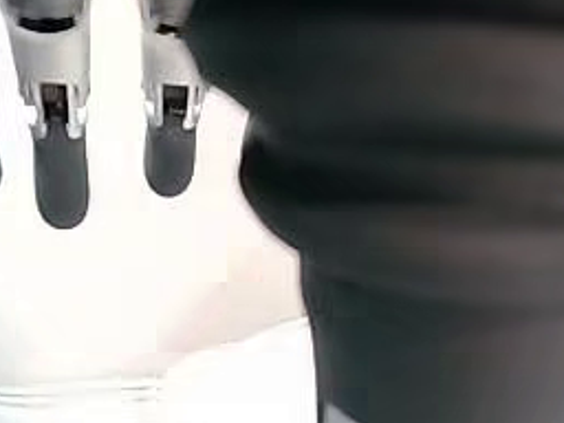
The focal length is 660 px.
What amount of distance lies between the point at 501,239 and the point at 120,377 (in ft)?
0.792

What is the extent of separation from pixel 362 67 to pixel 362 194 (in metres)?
0.011

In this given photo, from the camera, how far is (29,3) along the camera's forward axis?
12.5 cm

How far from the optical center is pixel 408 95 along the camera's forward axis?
0.057 m

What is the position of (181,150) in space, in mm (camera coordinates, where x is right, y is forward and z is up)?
(-26, 172, 15)

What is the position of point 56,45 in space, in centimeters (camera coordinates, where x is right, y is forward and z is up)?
(-4.7, 14.1, 3.4)

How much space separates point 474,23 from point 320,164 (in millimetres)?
16

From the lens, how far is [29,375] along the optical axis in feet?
0.986

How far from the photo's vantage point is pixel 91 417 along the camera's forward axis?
0.924 feet

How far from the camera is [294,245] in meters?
0.066

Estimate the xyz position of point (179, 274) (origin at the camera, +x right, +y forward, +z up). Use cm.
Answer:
(-4.3, 27.5, -2.6)

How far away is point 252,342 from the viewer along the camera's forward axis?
0.912ft

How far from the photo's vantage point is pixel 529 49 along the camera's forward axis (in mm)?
56

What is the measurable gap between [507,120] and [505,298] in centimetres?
1.5

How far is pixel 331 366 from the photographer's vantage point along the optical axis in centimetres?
6.8

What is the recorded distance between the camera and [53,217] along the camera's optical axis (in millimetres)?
180
